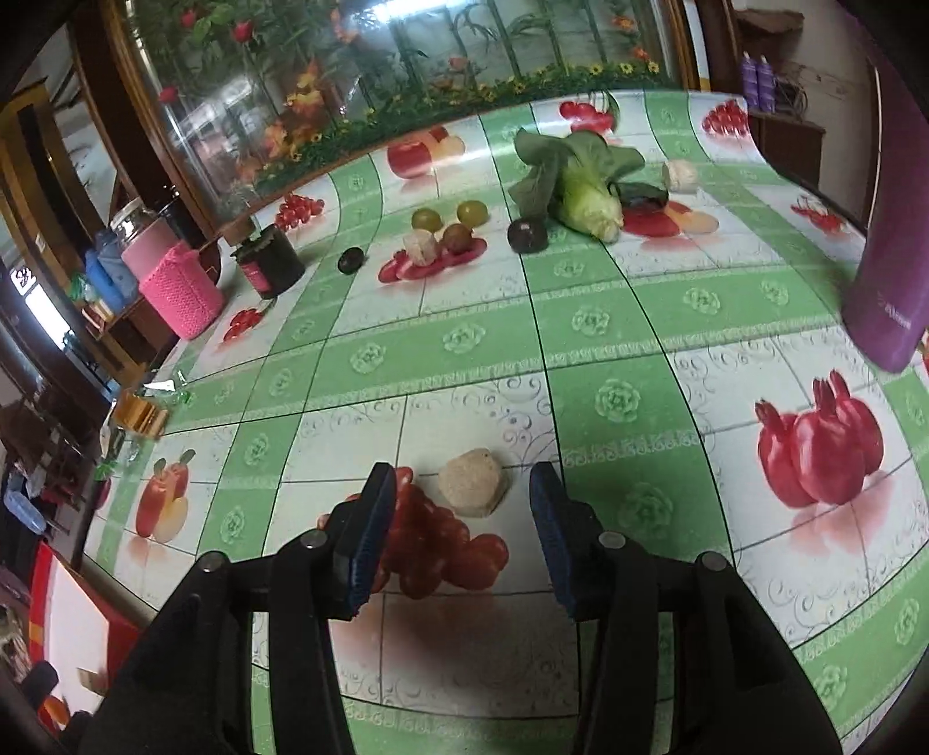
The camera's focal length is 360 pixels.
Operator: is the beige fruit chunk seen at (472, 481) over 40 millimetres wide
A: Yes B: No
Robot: B
